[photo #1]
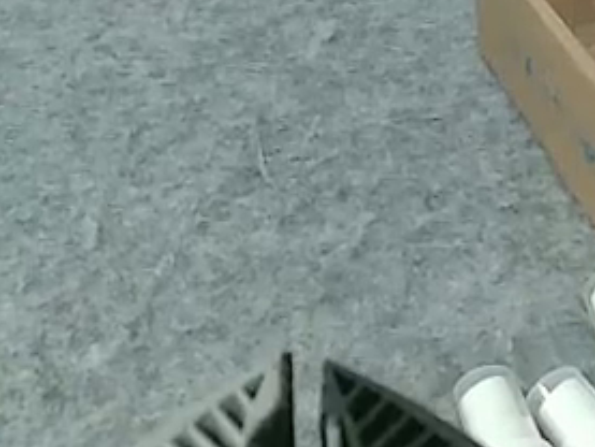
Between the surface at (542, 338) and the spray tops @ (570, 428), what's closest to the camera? the spray tops @ (570, 428)
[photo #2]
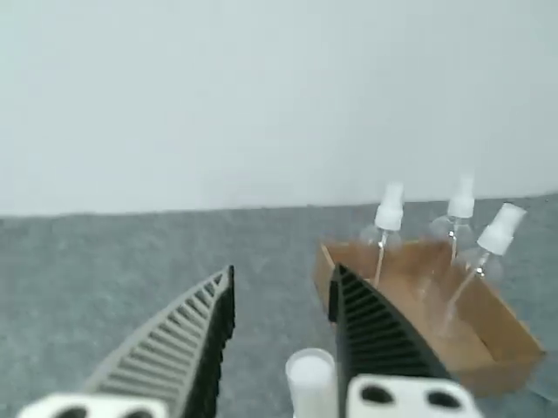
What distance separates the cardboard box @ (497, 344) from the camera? 38.2 cm
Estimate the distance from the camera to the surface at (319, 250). 42.5 cm
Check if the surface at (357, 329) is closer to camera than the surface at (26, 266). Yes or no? yes
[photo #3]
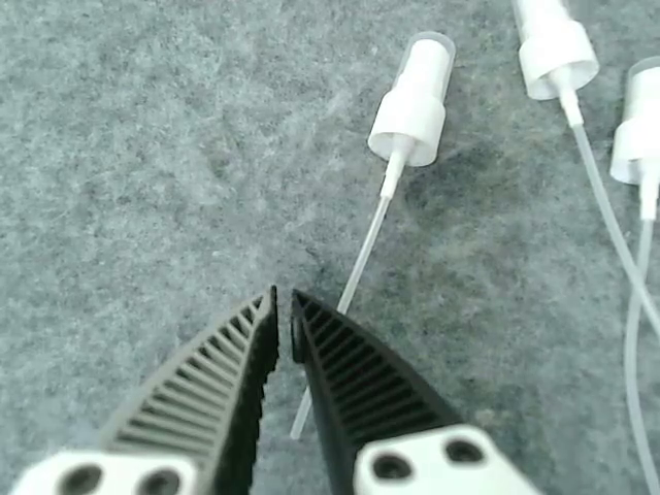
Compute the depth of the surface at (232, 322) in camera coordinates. 11.8 cm
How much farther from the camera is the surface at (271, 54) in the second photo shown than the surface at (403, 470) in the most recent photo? 37.6 cm
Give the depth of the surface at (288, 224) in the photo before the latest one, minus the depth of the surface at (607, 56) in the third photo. 36.6 cm
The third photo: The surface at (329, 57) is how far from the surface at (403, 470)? 13.5 cm
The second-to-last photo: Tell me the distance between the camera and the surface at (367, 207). 59.2 cm
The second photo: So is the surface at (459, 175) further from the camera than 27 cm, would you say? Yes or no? yes
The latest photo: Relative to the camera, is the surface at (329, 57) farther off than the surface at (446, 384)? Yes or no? yes
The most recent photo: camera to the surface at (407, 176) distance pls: 15.3 cm
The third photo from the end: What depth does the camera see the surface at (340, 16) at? 44.0 cm
